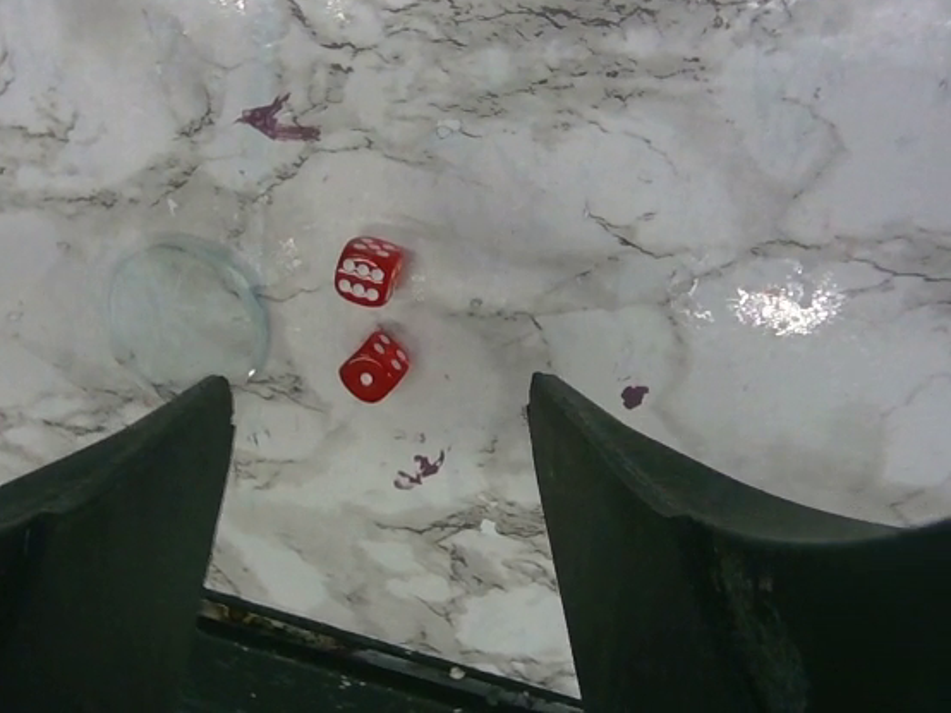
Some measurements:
### I need the approach-axis distance from the fingertips to the red die at (376,368). Give it in cm.
4.7 centimetres.

### What side-to-side motion aligns the claw with the red die at (376,368)? Give it in cm.
Left: 0.4 centimetres.

